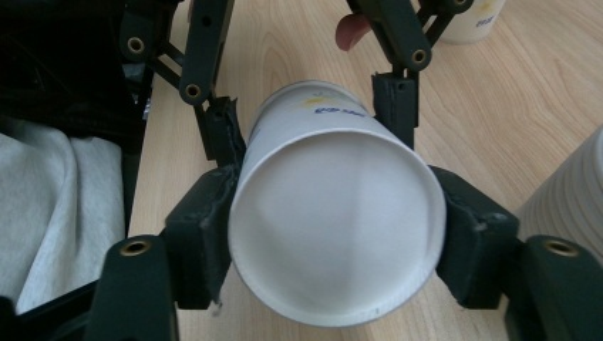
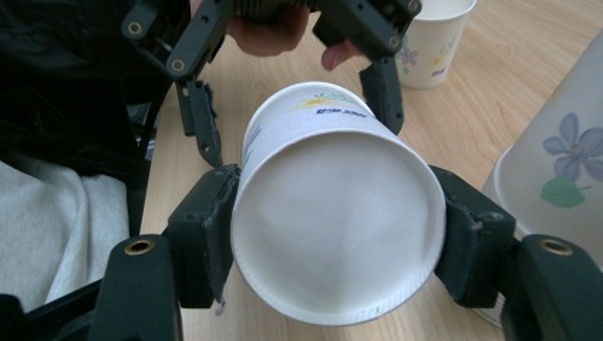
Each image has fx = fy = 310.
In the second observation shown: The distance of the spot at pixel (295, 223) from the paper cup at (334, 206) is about 1.0 centimeters.
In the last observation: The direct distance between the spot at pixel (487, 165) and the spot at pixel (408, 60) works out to 12.4 centimeters.
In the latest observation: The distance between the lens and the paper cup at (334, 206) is 7.3 centimeters.
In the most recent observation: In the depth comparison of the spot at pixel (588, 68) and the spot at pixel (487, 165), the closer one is the spot at pixel (588, 68).
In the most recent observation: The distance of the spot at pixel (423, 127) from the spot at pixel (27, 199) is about 35.4 centimeters.
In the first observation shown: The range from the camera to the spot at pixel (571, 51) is 24.7 centimeters.
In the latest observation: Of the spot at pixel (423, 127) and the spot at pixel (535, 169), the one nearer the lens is the spot at pixel (535, 169).
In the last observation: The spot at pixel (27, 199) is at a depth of 26.0 centimeters.
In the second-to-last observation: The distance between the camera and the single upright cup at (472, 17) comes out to 25.0 centimeters.
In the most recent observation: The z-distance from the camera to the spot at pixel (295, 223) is 7.4 centimeters.
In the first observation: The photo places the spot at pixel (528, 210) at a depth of 14.2 centimeters.
